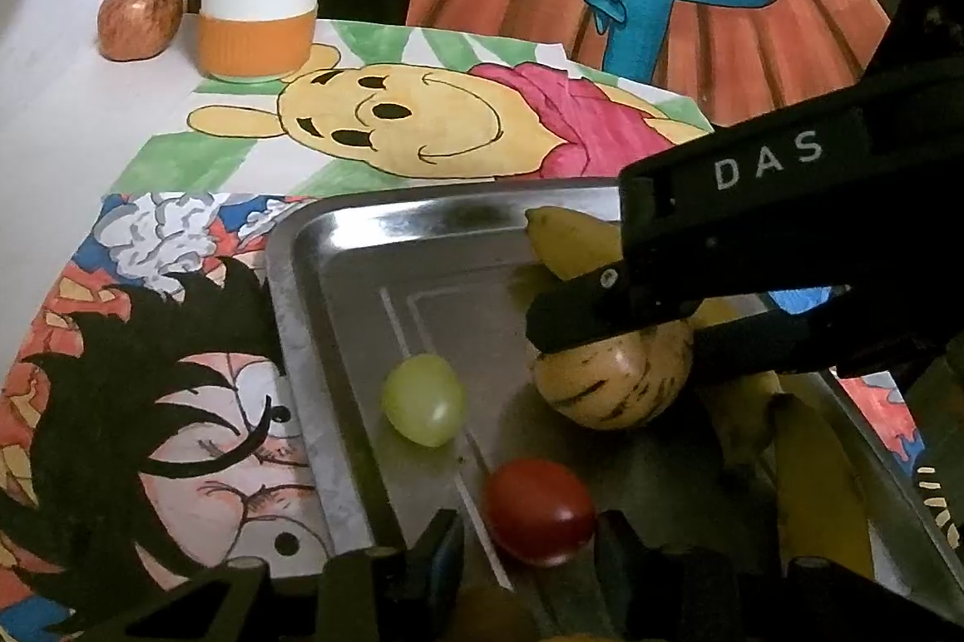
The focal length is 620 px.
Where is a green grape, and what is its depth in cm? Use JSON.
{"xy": [422, 399], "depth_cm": 18.1}
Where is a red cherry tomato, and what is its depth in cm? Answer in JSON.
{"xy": [539, 521], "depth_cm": 16.0}
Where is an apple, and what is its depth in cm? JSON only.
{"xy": [140, 21], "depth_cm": 30.5}
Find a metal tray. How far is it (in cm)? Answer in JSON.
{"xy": [325, 333], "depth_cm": 20.6}
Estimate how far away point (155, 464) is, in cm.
15.8
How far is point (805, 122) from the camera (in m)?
0.090
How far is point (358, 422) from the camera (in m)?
0.188
